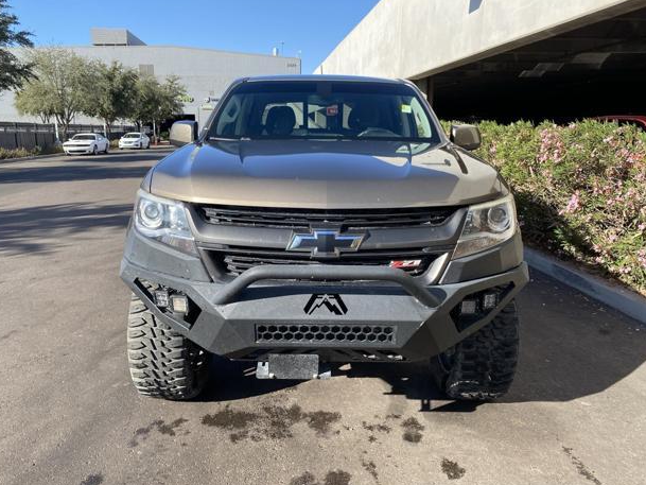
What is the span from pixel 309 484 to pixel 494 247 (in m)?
1.43

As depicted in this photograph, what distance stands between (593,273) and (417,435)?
11.8ft

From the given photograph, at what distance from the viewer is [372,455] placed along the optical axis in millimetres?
2637

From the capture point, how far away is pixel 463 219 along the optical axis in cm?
237

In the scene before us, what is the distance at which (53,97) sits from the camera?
130 ft

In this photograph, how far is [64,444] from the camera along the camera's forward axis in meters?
2.69

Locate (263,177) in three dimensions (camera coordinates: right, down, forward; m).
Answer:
(-0.27, -0.30, 2.35)

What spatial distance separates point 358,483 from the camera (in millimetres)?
2429

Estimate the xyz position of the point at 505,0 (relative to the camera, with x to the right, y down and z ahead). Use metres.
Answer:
(3.95, -5.23, 10.96)

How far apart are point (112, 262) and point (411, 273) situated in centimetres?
480

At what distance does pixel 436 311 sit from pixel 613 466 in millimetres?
1348

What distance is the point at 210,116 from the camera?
3775 millimetres

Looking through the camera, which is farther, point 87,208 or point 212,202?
point 87,208

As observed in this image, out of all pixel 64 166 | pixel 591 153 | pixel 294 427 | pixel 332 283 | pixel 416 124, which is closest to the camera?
pixel 332 283

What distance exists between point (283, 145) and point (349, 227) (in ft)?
2.97

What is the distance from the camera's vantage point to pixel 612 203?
5.00 meters

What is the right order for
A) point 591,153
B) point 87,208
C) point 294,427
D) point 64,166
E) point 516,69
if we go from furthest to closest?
point 64,166
point 516,69
point 87,208
point 591,153
point 294,427

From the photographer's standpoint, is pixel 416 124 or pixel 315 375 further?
pixel 416 124

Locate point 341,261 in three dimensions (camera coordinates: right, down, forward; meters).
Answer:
(0.08, 0.09, 2.29)

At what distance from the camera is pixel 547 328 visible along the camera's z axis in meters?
4.30

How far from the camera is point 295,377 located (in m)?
2.47

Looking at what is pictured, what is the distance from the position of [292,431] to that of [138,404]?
0.98 metres

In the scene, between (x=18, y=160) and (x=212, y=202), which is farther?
(x=18, y=160)
